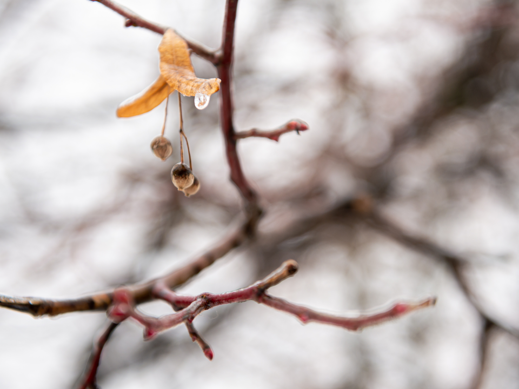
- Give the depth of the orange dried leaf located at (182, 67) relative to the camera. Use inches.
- 5 inches.
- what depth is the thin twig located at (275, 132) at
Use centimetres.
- 15 centimetres.
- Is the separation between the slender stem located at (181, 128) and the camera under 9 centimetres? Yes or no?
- No.
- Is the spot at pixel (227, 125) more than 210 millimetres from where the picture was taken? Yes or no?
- No.
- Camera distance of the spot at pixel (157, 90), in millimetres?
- 130 millimetres.
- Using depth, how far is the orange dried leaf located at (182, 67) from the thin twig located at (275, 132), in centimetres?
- 5 centimetres.
